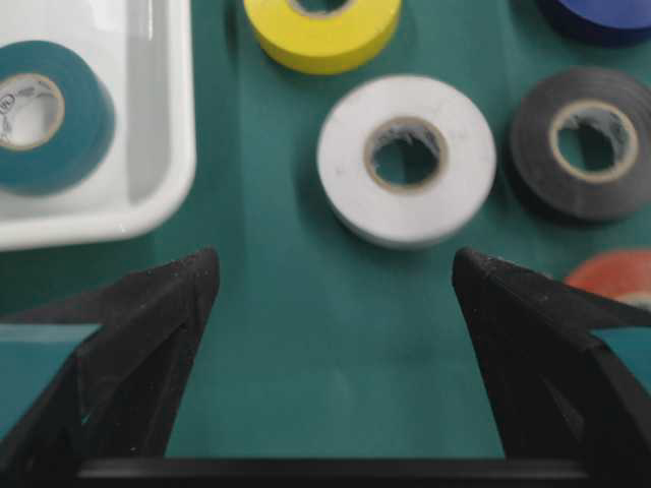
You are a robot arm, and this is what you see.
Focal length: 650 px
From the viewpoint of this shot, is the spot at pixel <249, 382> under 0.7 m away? yes
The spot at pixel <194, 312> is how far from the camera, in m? Roughly 0.146 m from the viewpoint.
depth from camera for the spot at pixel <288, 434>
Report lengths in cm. Close to 27.3 cm.
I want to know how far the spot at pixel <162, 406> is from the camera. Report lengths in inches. Looks like 5.1 in.
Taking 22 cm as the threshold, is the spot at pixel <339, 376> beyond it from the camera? yes
